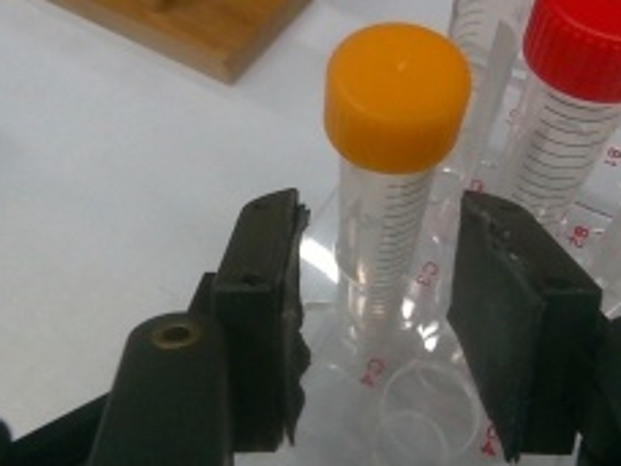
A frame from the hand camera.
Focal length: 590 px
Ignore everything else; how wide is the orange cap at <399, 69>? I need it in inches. Approximately 0.8 inches.
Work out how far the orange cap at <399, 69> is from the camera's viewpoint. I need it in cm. Estimated at 8.3 centimeters.
